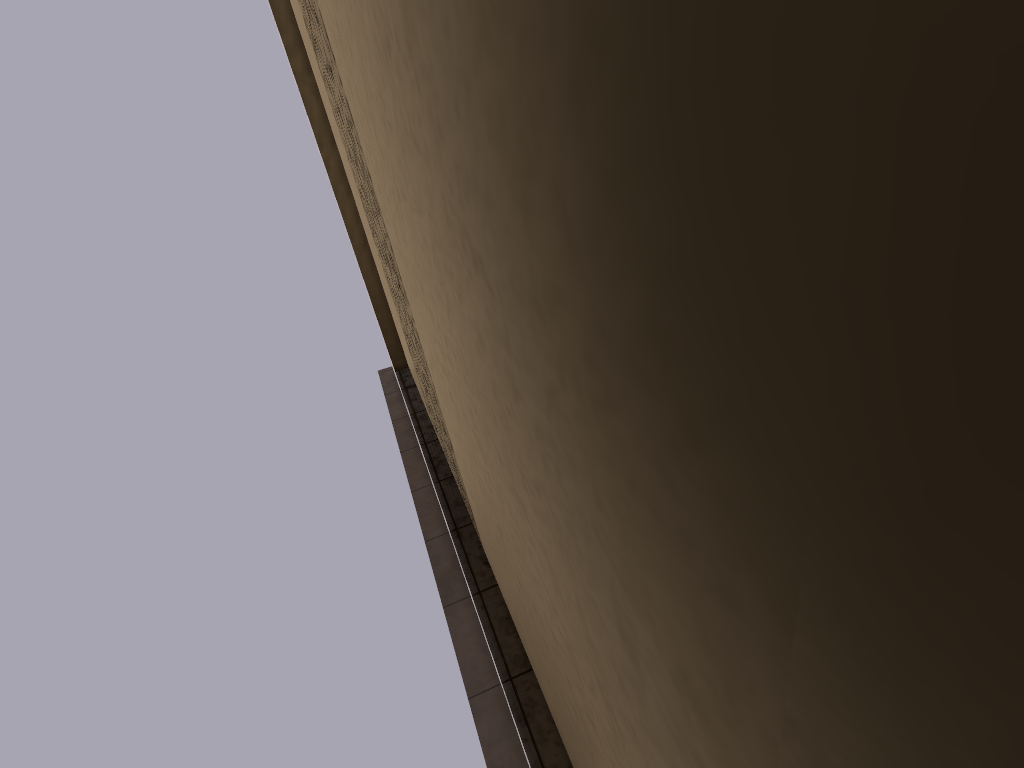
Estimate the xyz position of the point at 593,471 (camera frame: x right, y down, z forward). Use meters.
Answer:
(0.053, 0.057, 0.340)

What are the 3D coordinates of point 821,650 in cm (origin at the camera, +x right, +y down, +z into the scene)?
(10.1, 8.7, 16.9)

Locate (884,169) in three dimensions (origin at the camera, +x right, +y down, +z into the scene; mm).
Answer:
(72, -41, 100)

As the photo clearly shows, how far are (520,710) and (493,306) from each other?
135.5cm

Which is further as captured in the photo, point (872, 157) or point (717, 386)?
point (717, 386)

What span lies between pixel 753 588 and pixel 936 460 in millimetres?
107

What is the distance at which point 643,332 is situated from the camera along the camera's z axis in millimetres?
213

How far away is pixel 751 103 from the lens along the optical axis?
0.410ft

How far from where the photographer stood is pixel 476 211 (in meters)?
0.41

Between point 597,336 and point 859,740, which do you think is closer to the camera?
point 859,740

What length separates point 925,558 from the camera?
0.394ft

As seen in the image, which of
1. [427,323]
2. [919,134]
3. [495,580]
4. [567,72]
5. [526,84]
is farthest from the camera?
[495,580]

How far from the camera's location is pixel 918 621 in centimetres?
12.8

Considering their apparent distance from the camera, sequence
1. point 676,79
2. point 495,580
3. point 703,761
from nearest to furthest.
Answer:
point 676,79 → point 703,761 → point 495,580

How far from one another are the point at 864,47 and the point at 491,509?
42.45 inches

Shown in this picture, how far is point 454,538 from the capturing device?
201.7 cm

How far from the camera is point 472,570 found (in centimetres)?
186.5

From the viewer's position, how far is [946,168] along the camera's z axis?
0.09 meters

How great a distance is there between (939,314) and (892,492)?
4.6cm

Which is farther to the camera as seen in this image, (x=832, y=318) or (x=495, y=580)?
(x=495, y=580)

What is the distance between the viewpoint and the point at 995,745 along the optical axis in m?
0.12

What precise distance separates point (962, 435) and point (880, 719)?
0.339 ft

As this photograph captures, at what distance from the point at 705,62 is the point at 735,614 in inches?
7.97
